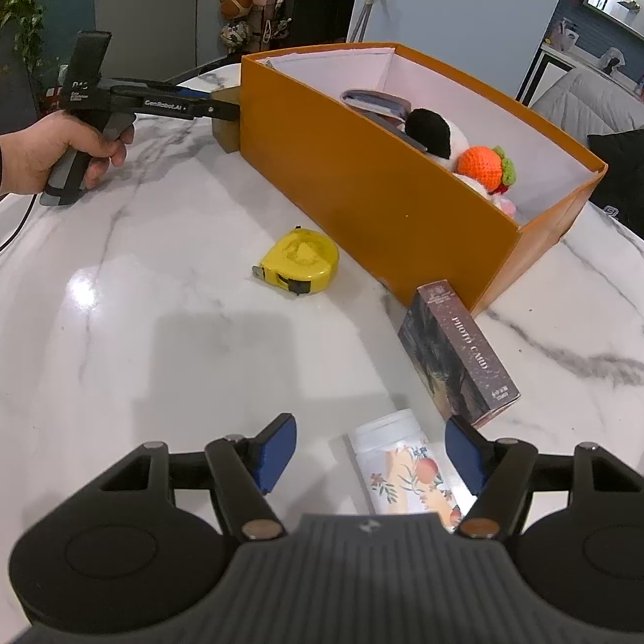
**Question:** how wide would u say the yellow tape measure is
**Answer:** Somewhere near 2in.

**Question:** Give the 3D distance separating the orange box seen at column 393, row 209 and the yellow tape measure seen at column 302, row 262.
**Answer:** About 3in.

